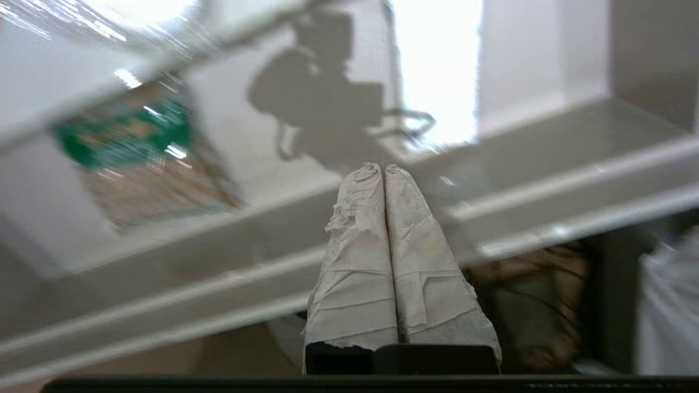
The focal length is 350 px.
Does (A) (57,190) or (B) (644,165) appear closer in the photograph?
(B) (644,165)

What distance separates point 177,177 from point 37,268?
450 mm

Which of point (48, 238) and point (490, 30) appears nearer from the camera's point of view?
point (490, 30)

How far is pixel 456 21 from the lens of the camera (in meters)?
0.403

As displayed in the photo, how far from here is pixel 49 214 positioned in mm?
589

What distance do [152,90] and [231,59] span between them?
0.103 m

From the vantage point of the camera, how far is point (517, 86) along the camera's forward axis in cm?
45.2

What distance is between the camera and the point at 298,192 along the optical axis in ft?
1.780

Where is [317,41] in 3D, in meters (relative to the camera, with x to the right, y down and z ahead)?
(-0.040, -0.184, 0.417)

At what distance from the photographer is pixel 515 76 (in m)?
0.445

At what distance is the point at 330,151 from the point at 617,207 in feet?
1.112

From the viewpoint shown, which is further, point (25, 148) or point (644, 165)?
point (25, 148)

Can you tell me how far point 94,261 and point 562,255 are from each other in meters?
1.181

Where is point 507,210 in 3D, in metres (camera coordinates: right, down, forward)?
(0.165, 0.014, 0.371)

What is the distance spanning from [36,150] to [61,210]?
0.118m

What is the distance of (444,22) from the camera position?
40.3 centimetres

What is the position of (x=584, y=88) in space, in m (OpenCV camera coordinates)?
(0.301, -0.140, 0.451)

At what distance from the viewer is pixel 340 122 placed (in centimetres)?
47.7

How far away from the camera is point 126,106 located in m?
0.431

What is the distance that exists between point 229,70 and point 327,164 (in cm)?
17.8

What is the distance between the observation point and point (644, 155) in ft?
1.171
